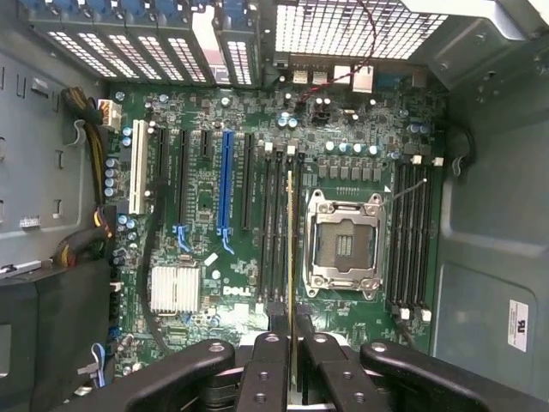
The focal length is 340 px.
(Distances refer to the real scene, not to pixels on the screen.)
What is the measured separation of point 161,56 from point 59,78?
81 mm

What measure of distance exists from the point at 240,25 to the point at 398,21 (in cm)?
10.4

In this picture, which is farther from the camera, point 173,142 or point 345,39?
point 173,142

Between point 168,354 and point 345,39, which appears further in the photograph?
point 168,354

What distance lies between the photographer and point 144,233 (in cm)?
32.7

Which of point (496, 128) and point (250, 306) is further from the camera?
point (250, 306)

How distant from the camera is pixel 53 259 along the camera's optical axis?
0.846 feet

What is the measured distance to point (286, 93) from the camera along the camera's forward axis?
324mm

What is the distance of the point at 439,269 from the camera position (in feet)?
1.062

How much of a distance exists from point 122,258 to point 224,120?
0.165 m

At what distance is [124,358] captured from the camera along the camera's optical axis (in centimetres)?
33.0

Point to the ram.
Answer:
(290, 249)

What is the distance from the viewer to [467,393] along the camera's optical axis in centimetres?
7.9

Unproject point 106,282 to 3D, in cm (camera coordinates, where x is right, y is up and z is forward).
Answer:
(-14.8, -6.4, 29.8)

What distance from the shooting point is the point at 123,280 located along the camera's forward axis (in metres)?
0.328

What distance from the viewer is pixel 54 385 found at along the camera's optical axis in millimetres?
232

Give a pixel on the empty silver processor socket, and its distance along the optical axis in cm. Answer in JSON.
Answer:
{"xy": [343, 245], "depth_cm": 32.6}

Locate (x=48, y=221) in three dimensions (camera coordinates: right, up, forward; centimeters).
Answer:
(-17.2, -0.8, 25.6)

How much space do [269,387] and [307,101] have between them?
287mm
